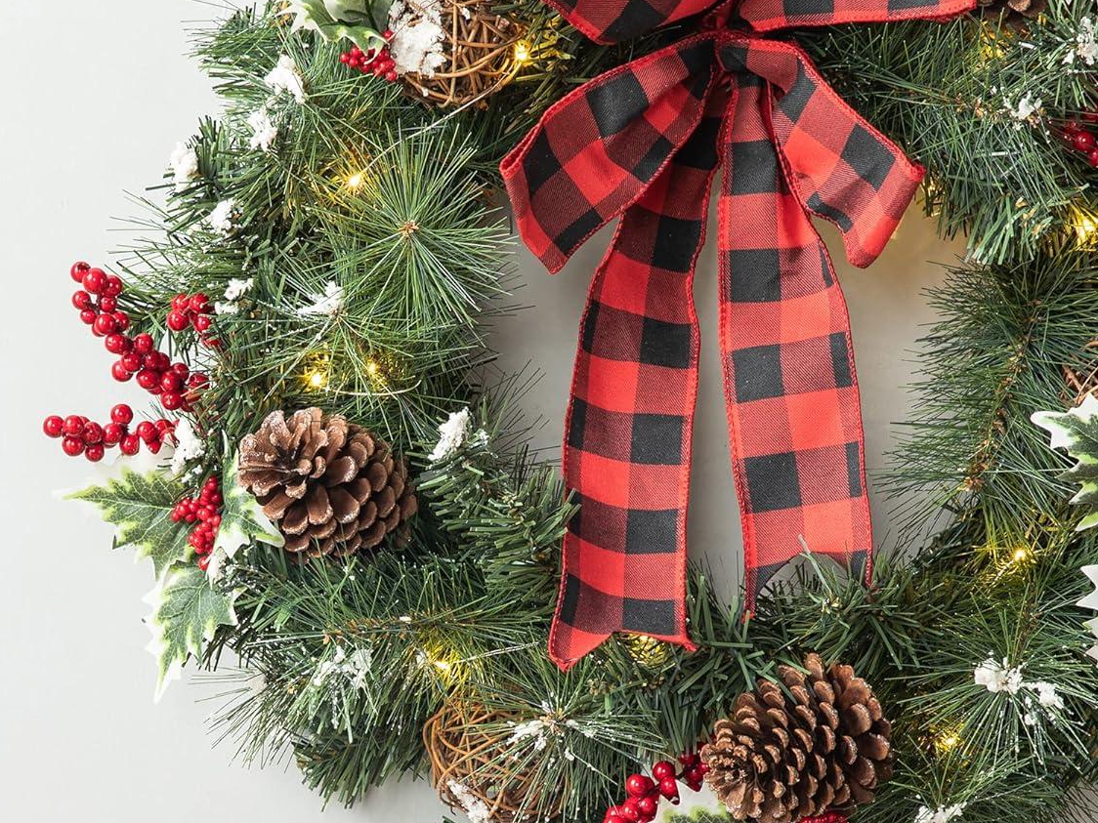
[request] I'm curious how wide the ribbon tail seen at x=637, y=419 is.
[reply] Roughly 5.9 cm.
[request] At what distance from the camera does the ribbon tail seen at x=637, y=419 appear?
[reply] Roughly 103.1 cm.
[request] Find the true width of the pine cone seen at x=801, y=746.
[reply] Roughly 6.9 cm.
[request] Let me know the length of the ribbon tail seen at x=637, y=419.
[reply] Roughly 27.6 cm.
